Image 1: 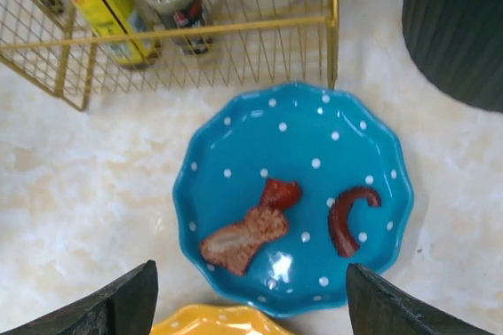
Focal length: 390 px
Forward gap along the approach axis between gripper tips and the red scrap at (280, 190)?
137 mm.
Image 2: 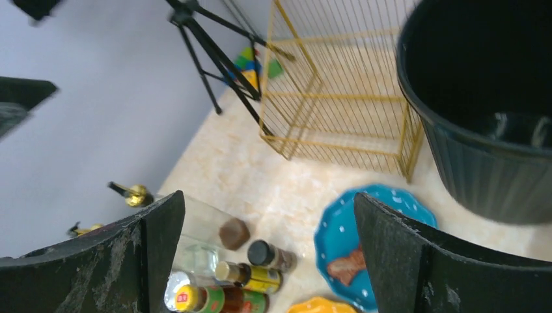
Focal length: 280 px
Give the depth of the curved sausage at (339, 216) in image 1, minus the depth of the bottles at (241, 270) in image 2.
-121 mm.
